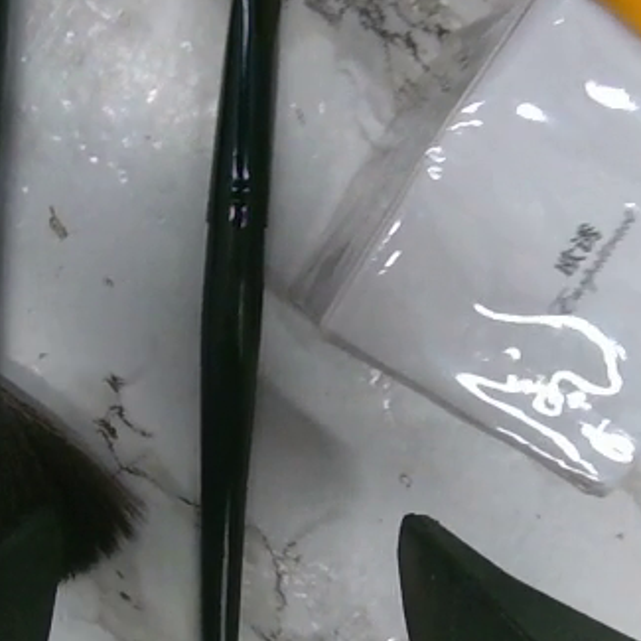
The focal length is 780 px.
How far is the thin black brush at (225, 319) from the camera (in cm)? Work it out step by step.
Real span ≈ 1.2 cm
Endpoints: (203, 318), (262, 323)
Span in the image = √((262 - 203)² + (323 - 318)²) = 59 px
Depth = focal length · real span / span in the image = 780 · 1.2 / 59 = 15.9 cm
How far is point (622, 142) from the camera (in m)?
0.107
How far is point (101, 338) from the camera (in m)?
0.158
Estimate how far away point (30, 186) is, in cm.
14.9
